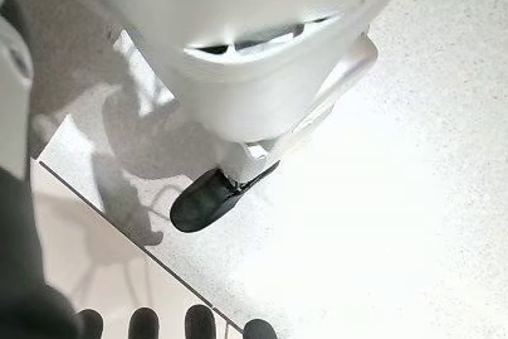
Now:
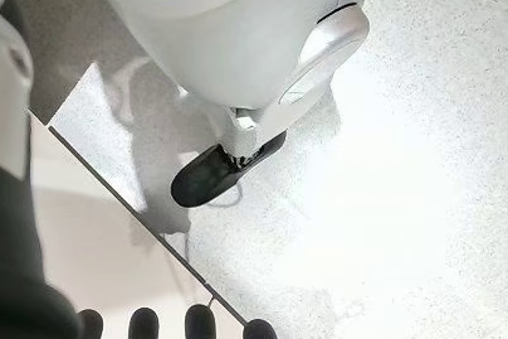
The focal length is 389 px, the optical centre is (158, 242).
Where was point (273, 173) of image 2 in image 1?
[270, 192]
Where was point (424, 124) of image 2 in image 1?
[412, 136]
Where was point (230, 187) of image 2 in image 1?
[229, 209]
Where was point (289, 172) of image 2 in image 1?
[287, 190]
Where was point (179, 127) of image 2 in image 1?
[173, 154]
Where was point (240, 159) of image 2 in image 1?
[242, 183]
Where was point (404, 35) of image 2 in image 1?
[385, 54]
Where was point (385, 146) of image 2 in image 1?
[377, 159]
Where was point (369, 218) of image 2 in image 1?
[368, 229]
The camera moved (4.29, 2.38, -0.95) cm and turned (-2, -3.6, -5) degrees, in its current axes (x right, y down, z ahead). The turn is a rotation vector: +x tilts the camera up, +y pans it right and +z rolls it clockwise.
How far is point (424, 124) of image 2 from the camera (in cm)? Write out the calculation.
Match in image 1: (412, 136)
Lens distortion: too large to triangulate
Estimated depth: about 53.7 cm
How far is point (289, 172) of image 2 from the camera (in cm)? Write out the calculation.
Match in image 1: (287, 190)
Lens distortion: small
Corrected for the turn = (287, 190) rotated by (2, 3.6, 5) degrees = (320, 188)
Shift in x = 320 - 289 = 31 px
Pixels from centre = 320 - 158 = 162 px
Depth = (focal length * move right - pixels from centre * move ahead) / shift = (389 * 4.29 - 162 * (-0.95)) / 31 = (1668.81 - (-153.9)) / 31 = 1822.71 / 31 = 58.8 cm
